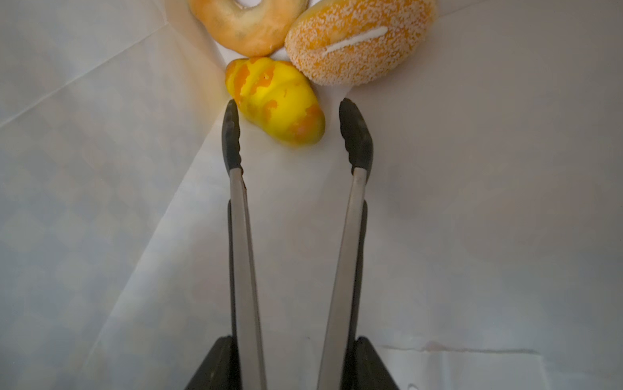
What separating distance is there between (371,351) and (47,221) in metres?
0.170

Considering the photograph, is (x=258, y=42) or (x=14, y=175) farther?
(x=258, y=42)

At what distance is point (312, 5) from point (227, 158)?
0.395 feet

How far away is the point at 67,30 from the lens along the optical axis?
144mm

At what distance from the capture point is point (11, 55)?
121mm

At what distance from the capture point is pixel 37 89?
0.427 ft

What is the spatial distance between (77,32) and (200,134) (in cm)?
10.5

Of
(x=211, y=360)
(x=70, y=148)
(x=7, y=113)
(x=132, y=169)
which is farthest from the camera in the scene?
(x=132, y=169)

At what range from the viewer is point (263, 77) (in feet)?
0.701

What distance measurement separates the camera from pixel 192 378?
71mm

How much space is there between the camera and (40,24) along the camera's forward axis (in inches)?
5.19

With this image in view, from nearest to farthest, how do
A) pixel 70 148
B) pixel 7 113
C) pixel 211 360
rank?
pixel 211 360, pixel 7 113, pixel 70 148

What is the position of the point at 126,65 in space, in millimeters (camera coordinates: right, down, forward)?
(-130, -84, 179)

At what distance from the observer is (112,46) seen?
0.170m

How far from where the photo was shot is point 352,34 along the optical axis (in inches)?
7.10

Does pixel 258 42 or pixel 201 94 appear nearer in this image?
pixel 258 42

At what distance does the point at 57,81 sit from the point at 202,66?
0.119 m

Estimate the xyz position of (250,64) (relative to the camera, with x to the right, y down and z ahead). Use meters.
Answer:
(-0.052, -0.101, 0.222)

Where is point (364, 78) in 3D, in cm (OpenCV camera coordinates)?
(3.9, -8.1, 20.7)

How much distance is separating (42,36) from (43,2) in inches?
0.66

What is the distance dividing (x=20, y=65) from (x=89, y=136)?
4.2 centimetres

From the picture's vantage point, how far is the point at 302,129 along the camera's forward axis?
0.212m

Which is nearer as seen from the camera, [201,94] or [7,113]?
[7,113]
